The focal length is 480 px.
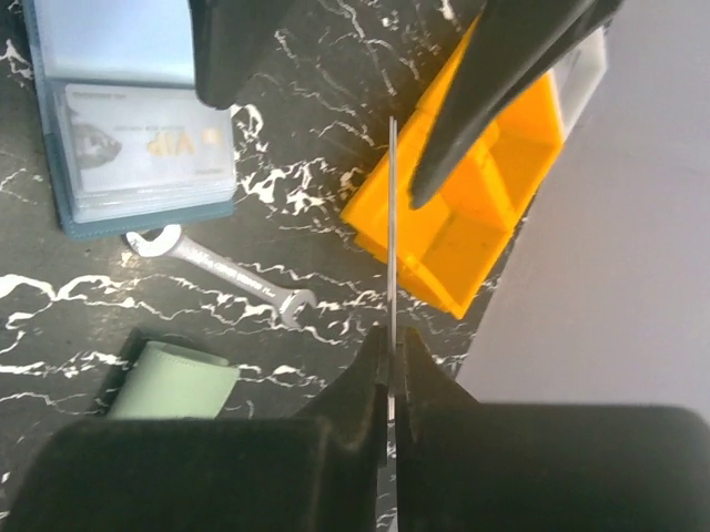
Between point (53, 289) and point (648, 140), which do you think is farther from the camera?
point (648, 140)

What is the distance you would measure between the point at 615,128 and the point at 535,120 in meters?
0.247

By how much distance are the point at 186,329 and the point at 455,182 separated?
0.285m

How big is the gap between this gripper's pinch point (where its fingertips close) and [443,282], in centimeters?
37.9

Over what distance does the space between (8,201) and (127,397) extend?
0.460 ft

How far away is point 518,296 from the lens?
2.326ft

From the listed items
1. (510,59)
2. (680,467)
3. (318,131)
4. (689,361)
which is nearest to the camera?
(680,467)

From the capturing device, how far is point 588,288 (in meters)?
0.649

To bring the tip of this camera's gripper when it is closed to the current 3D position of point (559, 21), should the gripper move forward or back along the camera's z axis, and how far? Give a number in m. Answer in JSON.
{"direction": "back", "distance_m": 0.041}

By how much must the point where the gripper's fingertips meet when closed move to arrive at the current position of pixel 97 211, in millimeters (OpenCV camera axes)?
(-153, -51, 129)

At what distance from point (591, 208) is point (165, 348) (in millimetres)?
592

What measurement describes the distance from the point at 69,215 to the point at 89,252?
0.105ft

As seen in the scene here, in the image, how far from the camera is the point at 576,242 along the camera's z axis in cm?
67.4

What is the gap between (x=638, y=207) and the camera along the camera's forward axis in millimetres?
632

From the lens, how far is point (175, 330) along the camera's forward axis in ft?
1.181

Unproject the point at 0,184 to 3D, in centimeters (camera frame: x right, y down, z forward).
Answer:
(-17.9, -4.1, 26.1)

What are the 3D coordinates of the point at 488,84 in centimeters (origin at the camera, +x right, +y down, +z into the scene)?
(3.4, -4.6, 12.0)

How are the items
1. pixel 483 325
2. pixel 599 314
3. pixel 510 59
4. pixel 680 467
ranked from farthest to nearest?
1. pixel 483 325
2. pixel 599 314
3. pixel 510 59
4. pixel 680 467

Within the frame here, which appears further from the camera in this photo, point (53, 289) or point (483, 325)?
point (483, 325)

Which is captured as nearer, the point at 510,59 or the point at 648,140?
the point at 510,59

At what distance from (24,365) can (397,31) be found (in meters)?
0.365

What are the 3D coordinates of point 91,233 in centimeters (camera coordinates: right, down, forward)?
(-14.7, -1.8, 28.4)

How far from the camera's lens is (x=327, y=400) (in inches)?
3.39

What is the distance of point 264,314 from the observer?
41.5cm

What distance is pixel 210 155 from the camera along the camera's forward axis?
1.017 ft

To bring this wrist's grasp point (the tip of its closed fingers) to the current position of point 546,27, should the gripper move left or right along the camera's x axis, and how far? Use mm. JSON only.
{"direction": "right", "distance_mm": 33}

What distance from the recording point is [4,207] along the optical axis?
265 mm
